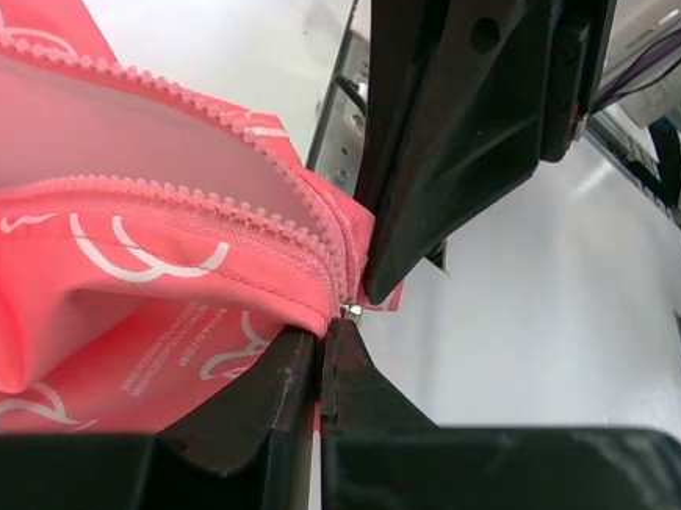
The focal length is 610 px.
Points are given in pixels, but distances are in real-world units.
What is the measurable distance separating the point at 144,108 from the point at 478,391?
1.027 ft

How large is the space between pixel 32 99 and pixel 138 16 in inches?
9.60

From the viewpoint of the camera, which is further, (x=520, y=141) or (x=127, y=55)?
(x=127, y=55)

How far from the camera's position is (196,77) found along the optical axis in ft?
1.251

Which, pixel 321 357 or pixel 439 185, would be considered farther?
pixel 439 185

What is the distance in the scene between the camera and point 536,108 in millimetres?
199

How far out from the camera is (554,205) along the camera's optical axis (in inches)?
25.43

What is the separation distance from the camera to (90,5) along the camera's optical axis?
35.2 cm

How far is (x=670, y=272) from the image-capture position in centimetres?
79.4

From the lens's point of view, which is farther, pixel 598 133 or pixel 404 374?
pixel 598 133

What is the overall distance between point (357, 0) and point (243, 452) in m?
0.573

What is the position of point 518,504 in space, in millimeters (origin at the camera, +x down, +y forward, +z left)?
(13, 32, -9)

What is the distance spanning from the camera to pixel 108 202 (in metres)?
0.145

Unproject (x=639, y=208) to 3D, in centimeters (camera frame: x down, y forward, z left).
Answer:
(-6.4, 83.9, -41.3)

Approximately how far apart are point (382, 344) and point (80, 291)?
246 millimetres

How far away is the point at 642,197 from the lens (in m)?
0.875

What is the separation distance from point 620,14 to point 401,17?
2.021ft

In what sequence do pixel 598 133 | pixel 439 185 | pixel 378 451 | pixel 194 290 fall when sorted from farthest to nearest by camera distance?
pixel 598 133 → pixel 439 185 → pixel 194 290 → pixel 378 451

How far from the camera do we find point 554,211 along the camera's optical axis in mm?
639

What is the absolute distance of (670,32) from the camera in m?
0.677

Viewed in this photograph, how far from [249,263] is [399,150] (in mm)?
66

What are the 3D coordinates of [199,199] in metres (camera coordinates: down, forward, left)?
(-0.013, 0.146, 0.033)

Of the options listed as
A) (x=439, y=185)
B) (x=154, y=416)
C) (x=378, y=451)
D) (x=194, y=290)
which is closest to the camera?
(x=378, y=451)
